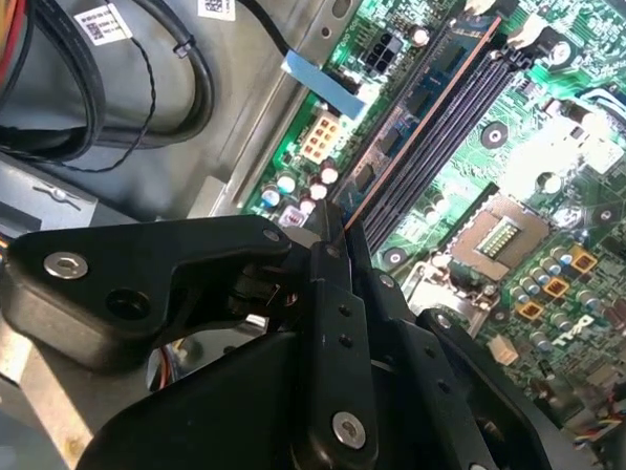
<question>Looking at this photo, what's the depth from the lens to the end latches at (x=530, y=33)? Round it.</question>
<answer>About 15cm.</answer>
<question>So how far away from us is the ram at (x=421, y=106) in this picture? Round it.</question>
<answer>About 17cm.</answer>
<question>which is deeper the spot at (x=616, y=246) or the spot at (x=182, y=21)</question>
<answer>The spot at (x=616, y=246).</answer>
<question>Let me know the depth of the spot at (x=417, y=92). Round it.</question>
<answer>About 17cm.</answer>
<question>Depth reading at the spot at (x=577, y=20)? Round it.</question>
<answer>About 16cm.</answer>
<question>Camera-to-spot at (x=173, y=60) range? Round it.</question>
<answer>About 18cm.</answer>
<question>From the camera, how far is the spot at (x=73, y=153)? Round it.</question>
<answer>About 17cm.</answer>
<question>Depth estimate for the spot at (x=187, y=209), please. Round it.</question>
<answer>About 22cm.</answer>
